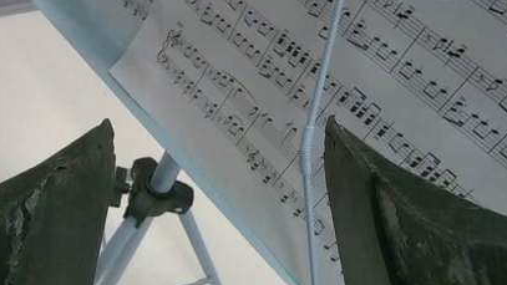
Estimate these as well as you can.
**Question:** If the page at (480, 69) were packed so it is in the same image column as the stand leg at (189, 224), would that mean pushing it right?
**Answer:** no

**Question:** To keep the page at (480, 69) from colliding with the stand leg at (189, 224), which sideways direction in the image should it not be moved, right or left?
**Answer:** left

